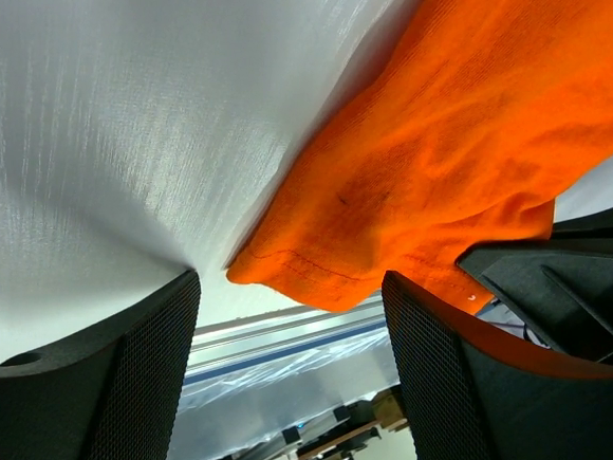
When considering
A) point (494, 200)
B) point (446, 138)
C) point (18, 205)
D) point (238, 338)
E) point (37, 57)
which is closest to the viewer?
point (37, 57)

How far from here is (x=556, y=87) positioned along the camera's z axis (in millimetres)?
124

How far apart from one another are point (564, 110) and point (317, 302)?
0.110 metres

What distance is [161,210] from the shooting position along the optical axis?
0.109m

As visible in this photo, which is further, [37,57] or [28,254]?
[28,254]

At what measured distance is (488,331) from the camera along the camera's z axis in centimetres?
9.2

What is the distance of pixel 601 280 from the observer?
18.7cm

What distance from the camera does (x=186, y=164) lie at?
0.324ft

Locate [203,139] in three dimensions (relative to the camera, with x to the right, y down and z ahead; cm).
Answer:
(-2.4, -2.1, 9.4)

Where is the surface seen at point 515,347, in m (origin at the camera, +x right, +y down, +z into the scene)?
(0.041, 0.023, 0.082)

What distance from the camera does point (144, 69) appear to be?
74 millimetres

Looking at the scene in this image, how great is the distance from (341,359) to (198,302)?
26.3 cm

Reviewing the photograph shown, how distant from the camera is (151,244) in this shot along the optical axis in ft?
0.394

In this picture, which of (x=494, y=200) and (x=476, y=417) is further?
(x=494, y=200)

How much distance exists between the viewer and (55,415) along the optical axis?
59 millimetres

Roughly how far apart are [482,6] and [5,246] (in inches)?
4.79

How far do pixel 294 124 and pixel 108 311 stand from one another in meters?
0.094

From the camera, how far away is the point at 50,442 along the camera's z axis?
61mm

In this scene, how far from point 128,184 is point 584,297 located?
0.657ft

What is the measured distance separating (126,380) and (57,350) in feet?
0.048

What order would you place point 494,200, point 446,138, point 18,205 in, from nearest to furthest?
1. point 18,205
2. point 446,138
3. point 494,200

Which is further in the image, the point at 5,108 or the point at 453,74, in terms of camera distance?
the point at 453,74

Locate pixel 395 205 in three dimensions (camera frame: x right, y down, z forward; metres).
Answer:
(0.030, -0.008, 0.141)
